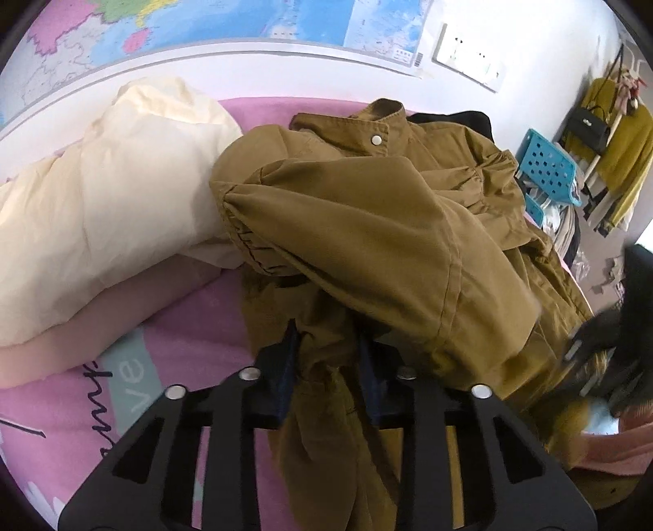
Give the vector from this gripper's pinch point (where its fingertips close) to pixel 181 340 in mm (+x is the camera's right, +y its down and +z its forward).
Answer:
(-101, 16, 19)

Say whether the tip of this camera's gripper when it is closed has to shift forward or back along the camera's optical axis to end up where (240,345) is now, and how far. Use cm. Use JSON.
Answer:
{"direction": "forward", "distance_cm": 3.5}

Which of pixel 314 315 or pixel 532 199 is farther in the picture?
pixel 532 199

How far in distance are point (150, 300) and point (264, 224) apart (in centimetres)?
11.0

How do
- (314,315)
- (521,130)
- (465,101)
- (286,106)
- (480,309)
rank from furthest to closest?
1. (521,130)
2. (465,101)
3. (286,106)
4. (314,315)
5. (480,309)

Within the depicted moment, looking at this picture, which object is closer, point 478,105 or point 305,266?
point 305,266

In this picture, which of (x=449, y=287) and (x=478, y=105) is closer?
(x=449, y=287)

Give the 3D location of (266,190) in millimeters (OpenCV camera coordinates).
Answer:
(-27, -34, 105)

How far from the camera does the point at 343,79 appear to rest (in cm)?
30.0

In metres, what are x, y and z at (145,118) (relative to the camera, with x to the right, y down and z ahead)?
(-0.142, -0.116, 0.133)

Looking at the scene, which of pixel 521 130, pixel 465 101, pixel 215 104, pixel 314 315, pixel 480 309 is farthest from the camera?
pixel 521 130

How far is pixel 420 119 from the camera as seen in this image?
0.350 m

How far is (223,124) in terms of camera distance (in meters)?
0.191

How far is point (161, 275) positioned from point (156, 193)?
0.180ft

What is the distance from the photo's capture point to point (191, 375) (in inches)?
5.43

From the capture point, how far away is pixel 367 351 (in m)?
0.092

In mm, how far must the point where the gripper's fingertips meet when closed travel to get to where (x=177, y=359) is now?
105

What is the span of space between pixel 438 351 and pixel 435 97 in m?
0.492

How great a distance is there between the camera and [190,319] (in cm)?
16.0

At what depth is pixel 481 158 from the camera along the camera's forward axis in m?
0.319

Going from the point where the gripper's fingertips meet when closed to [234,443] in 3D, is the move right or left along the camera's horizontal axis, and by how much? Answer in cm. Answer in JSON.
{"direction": "left", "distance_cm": 2.3}

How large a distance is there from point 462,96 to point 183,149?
533 millimetres

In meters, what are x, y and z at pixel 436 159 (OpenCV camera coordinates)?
(0.157, -0.156, 0.318)

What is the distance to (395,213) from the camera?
3.70 inches

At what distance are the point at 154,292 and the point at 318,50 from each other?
0.342 meters

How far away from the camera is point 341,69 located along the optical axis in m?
0.284

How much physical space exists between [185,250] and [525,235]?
399 mm
